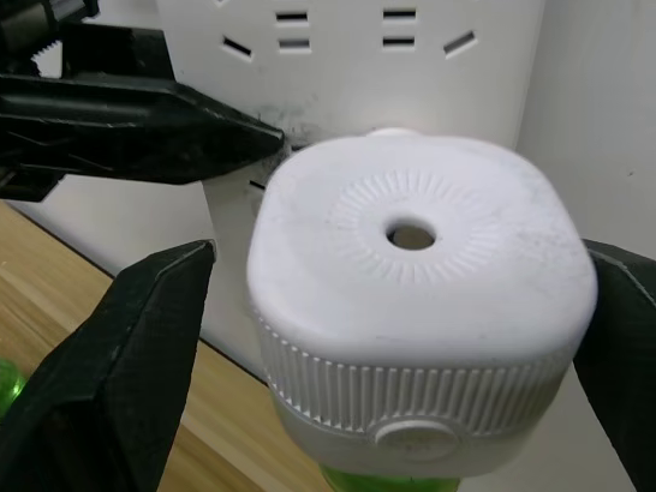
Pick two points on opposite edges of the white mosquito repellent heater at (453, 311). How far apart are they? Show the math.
True size ~ 5.1 cm
Opposite edges: (251, 311), (594, 311)
Apparent size = 594 - 251 = 343 px
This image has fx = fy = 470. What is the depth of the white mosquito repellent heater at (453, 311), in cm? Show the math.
Depth = focal length * true size / apparent size = 470 * 5.1 / 343 = 7.0 cm
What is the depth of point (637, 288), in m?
0.072
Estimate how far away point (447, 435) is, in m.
0.073
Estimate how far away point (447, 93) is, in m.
0.113
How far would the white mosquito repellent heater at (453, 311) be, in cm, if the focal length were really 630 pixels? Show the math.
Depth = focal length * true size / apparent size = 630 * 5.1 / 343 = 9.4 cm
